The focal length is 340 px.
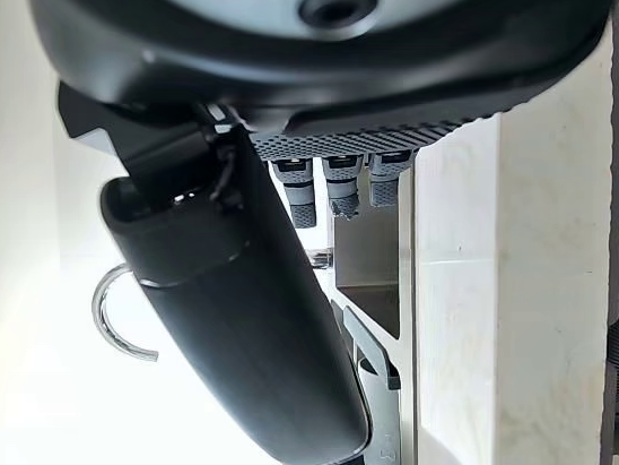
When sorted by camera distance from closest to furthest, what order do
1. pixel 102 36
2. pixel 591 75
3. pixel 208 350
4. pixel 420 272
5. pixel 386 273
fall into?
pixel 102 36
pixel 208 350
pixel 591 75
pixel 420 272
pixel 386 273

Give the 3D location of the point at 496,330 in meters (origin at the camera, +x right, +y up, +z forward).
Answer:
(0.099, -0.052, 0.183)

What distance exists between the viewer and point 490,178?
0.614 ft

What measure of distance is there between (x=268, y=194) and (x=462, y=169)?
18.1 centimetres

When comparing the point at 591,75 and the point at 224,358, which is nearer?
the point at 224,358

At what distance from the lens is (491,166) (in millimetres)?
186

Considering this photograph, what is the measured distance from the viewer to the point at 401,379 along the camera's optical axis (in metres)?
0.29

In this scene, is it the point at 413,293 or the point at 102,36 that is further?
the point at 413,293

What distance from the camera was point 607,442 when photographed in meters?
0.20

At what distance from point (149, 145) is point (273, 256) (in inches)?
1.11

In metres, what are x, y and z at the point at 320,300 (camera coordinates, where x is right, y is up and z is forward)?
(0.002, -0.015, 0.074)

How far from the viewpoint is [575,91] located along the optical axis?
181 mm

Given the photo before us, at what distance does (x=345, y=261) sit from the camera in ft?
1.84

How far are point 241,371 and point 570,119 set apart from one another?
0.20 m

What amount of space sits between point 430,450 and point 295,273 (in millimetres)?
253

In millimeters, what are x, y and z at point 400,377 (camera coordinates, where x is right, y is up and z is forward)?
(79, -125, 296)

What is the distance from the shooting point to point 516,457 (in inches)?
7.21

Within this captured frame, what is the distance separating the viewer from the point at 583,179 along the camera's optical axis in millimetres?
183

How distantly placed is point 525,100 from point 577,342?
18.3 centimetres

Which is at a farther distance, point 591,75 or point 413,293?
point 413,293

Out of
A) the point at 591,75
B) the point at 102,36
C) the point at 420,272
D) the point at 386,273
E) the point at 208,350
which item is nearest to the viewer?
the point at 102,36

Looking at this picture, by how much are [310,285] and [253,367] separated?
0.066 ft

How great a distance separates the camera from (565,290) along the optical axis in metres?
0.18
